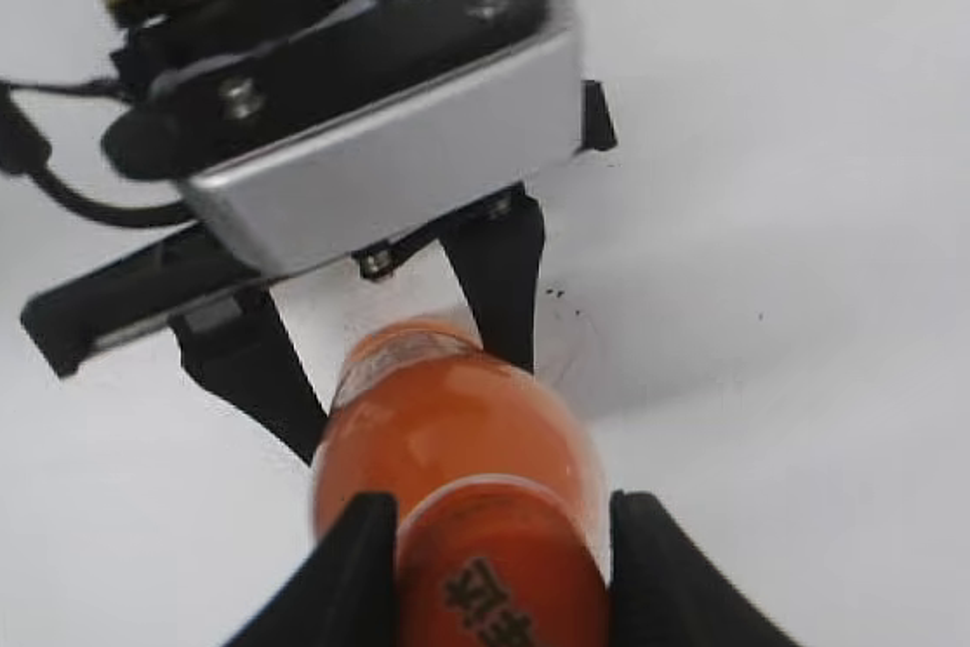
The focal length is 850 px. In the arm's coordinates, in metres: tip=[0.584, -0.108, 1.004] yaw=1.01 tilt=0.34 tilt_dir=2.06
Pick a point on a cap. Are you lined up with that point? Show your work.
Cap: at (508, 616)
Where the gripper would land: (506, 565)
Gap right in the picture ≈ -0.003 m
Gap up in the picture ≈ -0.002 m
Picture right, in the arm's axes = (cos(yaw), sin(yaw)) = (cos(1.01), sin(1.01)) = (0.532, 0.847)
Picture up, in the arm's axes = (-sin(yaw), cos(yaw)) = (-0.847, 0.532)
Move = gap right × picture right + gap up × picture up = -0.003 × (0.532, 0.847) + (-0.002) × (-0.847, 0.532) = (0.000, -0.004) m
Goal = tip + move = (0.584, -0.108) + (0.000, -0.004) = (0.584, -0.112) m
Distance to move = √(0.000² + (-0.004)²) = 0.004 m
Lined up (within 0.02 m)? 0.004 < 0.02, so yes
